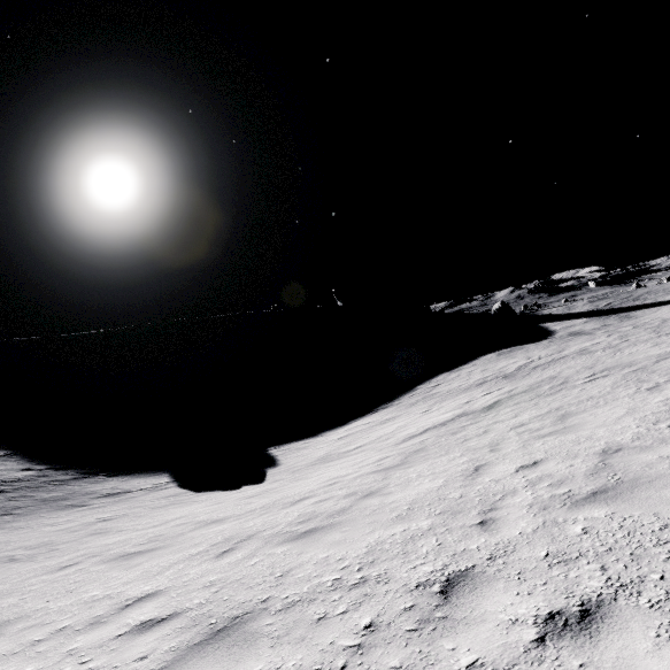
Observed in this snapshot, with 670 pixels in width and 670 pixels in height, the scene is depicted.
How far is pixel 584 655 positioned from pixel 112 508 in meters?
16.0

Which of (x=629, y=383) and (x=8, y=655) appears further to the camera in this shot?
(x=629, y=383)

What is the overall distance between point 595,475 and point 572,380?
435 inches

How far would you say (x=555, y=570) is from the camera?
3153 mm

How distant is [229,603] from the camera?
13.6ft

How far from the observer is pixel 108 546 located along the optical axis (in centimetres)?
874

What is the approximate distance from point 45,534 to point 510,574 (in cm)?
1336

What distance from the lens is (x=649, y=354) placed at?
14459 mm

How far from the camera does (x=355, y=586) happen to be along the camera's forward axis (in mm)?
3793

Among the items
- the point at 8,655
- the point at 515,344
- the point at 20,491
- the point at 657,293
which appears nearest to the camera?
the point at 8,655

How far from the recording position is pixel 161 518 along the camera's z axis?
11.0 meters

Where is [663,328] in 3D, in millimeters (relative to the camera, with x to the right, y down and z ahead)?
(19833, -382, 21725)

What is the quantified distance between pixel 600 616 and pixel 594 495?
89.7 inches

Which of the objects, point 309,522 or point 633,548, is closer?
point 633,548

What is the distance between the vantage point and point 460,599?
3.12m

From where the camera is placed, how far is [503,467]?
264 inches

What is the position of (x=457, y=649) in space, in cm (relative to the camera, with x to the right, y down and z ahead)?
(84, 215, 255)

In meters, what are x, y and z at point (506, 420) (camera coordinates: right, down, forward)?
(5.46, 2.72, 11.66)

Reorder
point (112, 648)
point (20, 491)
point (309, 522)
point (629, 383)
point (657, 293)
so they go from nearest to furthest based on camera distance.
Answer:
point (112, 648) < point (309, 522) < point (629, 383) < point (20, 491) < point (657, 293)

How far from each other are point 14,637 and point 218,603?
2.86 meters

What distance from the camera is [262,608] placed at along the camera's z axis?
3832mm

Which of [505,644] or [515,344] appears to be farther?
[515,344]

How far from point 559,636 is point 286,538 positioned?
441 cm
